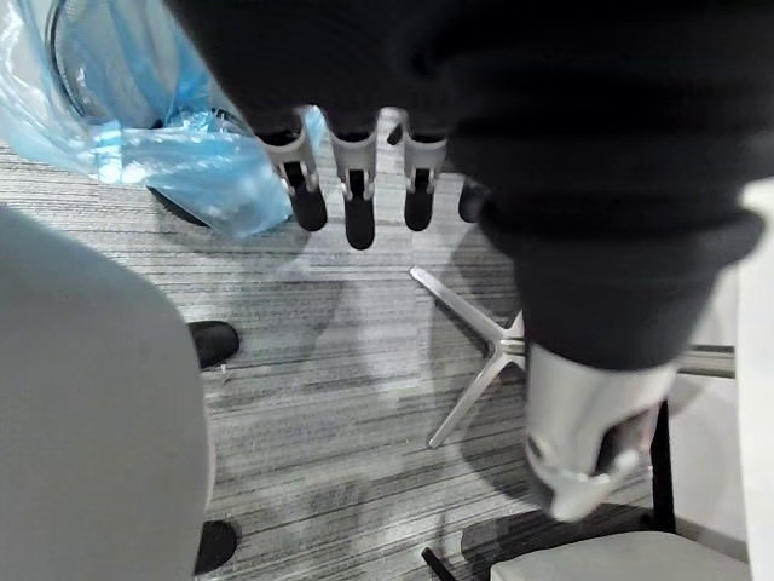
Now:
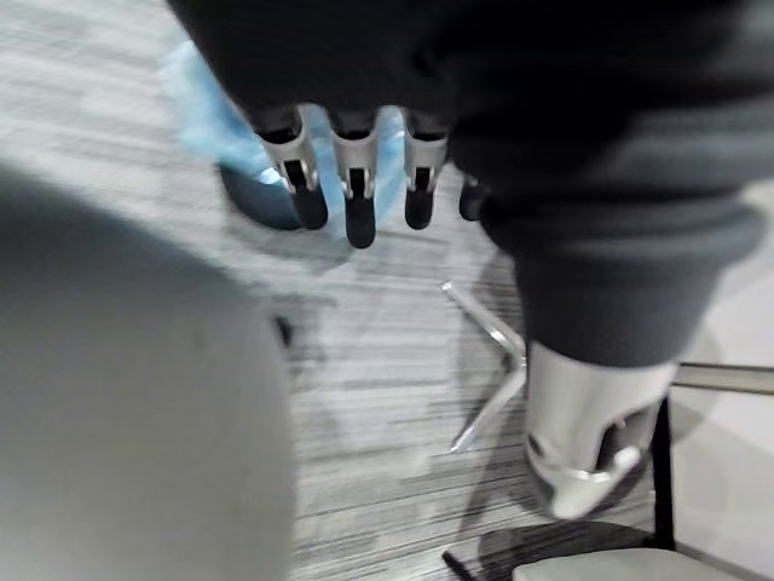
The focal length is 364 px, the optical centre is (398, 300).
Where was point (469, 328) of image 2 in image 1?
[442, 315]
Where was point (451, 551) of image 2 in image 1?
[432, 547]
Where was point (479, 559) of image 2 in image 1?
[462, 553]
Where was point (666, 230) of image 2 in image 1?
on the gripper
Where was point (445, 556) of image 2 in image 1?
[426, 553]
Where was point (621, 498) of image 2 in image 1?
hidden
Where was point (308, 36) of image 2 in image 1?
on the gripper
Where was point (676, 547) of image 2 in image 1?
[675, 524]
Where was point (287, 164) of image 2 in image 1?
on the gripper
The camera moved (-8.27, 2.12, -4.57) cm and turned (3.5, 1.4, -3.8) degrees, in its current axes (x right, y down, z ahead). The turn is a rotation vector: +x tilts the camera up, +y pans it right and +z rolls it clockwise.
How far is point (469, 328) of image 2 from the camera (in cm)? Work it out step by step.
Match in image 1: (442, 315)
Lens distortion: small
Corrected for the turn = (442, 315) rotated by (-3.5, -1.4, 3.8) degrees = (431, 340)
Disparity in x = 431 - 469 = -38 px
Pixels from centre = 431 - 398 = 33 px
Depth = (focal length · move right - pixels from centre · move ahead) / disparity = (364 · (-8.27) - 33 · (-4.57)) / (-38) = (-3010.28 - (-150.81)) / (-38) = -2859.47 / (-38) = 75.2 cm
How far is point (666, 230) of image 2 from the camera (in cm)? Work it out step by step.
Match in image 1: it moves with the camera, so can't triangulate
Depth ≈ 4.4 cm
